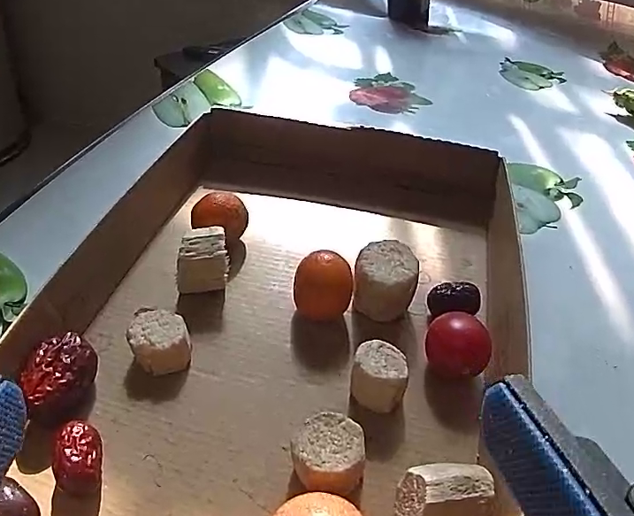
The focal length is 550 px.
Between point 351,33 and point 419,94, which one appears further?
point 351,33

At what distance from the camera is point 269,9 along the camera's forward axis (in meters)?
1.365

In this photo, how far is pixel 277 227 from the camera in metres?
0.314

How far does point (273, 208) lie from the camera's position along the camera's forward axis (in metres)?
0.327

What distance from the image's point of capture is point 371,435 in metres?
0.214

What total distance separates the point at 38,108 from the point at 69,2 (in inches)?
20.40

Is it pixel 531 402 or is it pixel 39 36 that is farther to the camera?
pixel 39 36

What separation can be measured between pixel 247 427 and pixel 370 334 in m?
0.075

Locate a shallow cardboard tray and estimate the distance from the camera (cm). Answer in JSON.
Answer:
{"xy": [507, 234], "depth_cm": 27.7}

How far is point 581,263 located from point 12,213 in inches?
13.24

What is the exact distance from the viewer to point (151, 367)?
0.738 feet

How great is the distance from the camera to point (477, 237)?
31.8 centimetres

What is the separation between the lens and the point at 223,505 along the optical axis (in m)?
0.187

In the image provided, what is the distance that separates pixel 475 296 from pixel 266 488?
0.438 feet

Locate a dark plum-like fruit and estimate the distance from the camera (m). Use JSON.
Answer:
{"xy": [451, 297], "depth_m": 0.257}

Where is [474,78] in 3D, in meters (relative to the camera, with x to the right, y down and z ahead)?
(0.162, -0.177, 0.511)

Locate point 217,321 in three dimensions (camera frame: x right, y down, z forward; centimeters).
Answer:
(-4.8, 3.1, 25.7)

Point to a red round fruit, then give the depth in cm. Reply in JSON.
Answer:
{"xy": [459, 342], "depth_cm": 22.6}

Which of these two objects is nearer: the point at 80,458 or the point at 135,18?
the point at 80,458

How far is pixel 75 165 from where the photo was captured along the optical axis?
31.3 cm
